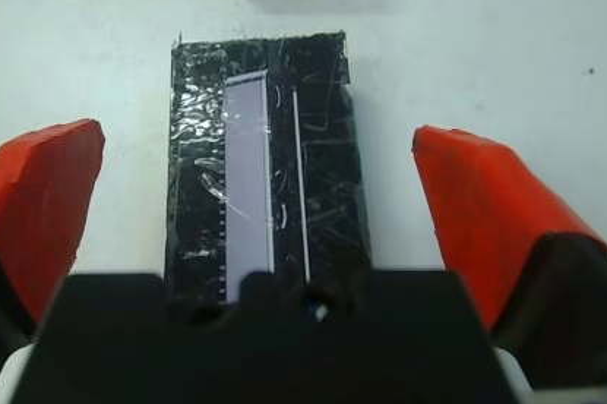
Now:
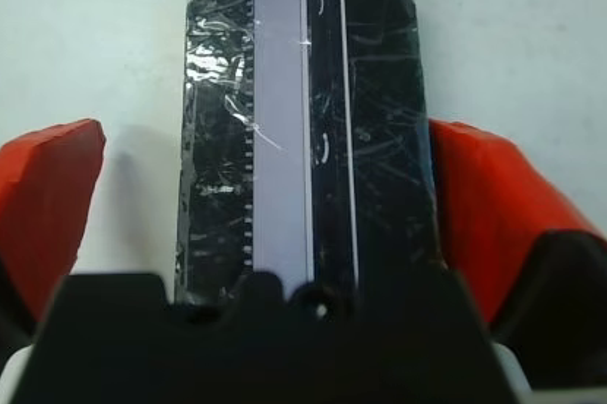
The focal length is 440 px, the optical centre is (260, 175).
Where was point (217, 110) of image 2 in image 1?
[195, 186]
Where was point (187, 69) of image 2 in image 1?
[171, 153]
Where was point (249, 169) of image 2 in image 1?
[222, 235]
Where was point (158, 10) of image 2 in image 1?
[145, 97]
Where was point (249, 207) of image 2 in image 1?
[222, 267]
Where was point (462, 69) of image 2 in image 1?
[399, 141]
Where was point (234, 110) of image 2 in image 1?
[210, 186]
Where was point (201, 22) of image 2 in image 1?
[182, 114]
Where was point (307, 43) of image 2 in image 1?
[268, 130]
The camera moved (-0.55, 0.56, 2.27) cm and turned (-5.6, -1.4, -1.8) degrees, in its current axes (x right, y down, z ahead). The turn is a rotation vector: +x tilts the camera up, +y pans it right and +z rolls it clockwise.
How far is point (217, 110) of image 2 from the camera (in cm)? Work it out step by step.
Match in image 1: (195, 186)
Lens distortion: small
Corrected for the turn = (195, 186) rotated by (5.6, 1.4, 1.8) degrees = (206, 141)
Disparity in y = 141 − 110 = 31 px
Pixels from centre = 141 − 175 = -34 px
Depth = (focal length × move down − pixels from centre × move ahead) ÷ disparity = (440 × 0.56 − (-34) × 2.27) ÷ 31 = (246.4 − (-77.18)) ÷ 31 = 323.58 ÷ 31 = 10.4 cm
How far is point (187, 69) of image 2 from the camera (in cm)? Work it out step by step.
Match in image 1: (171, 153)
Lens distortion: small
Corrected for the turn = (171, 153) rotated by (5.6, 1.4, 1.8) degrees = (183, 107)
Disparity in y = 107 − 69 = 38 px
Pixels from centre = 107 − 175 = -68 px
Depth = (focal length × move down − pixels from centre × move ahead) ÷ disparity = (440 × 0.56 − (-68) × 2.27) ÷ 38 = (246.4 − (-154.36)) ÷ 38 = 400.76 ÷ 38 = 10.5 cm
